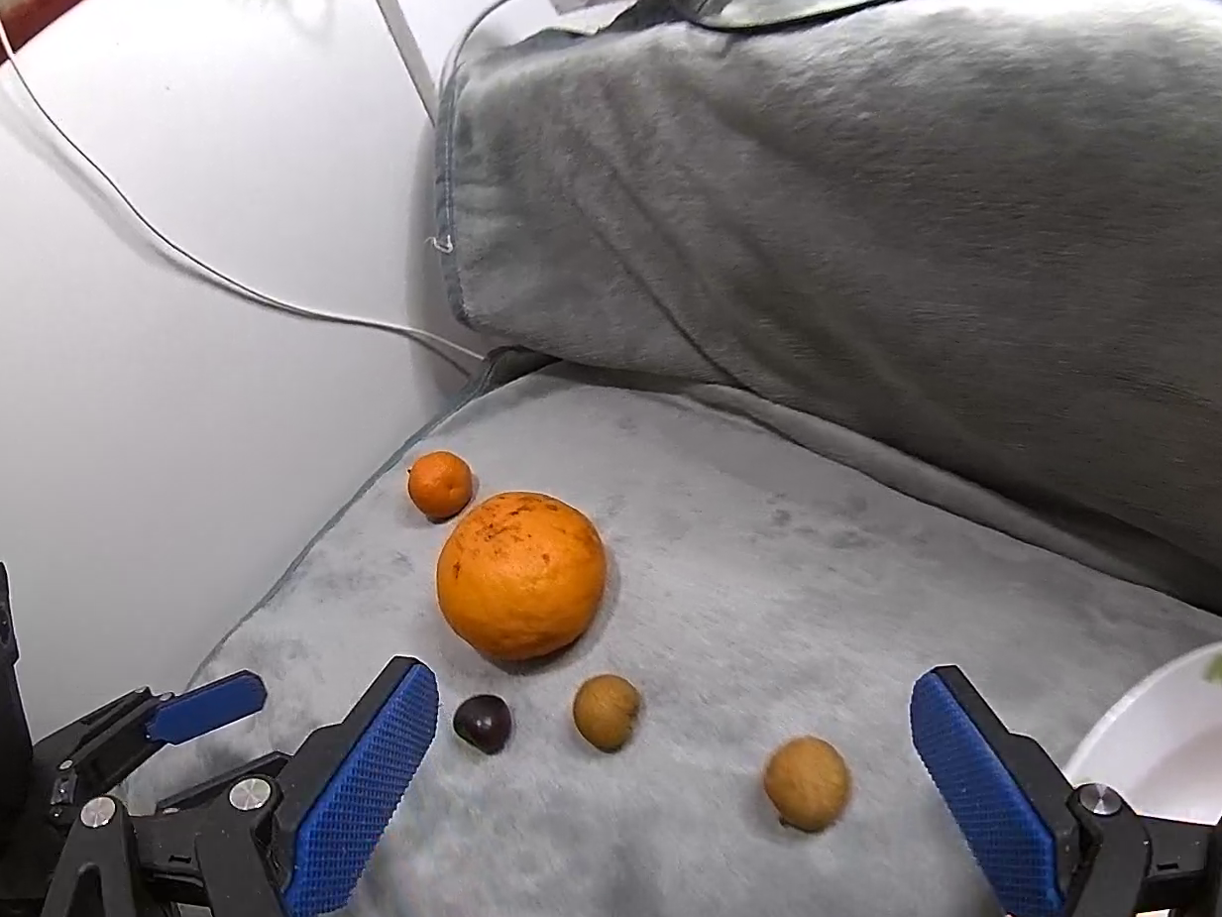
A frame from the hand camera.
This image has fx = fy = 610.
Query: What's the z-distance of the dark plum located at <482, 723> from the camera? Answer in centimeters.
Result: 22 centimeters
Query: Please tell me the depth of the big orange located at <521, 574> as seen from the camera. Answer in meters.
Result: 0.22 meters
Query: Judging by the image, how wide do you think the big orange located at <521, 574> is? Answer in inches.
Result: 3 inches
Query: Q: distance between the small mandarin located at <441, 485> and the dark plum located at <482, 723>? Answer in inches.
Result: 6 inches
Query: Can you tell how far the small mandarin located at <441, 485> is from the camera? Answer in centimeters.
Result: 32 centimeters
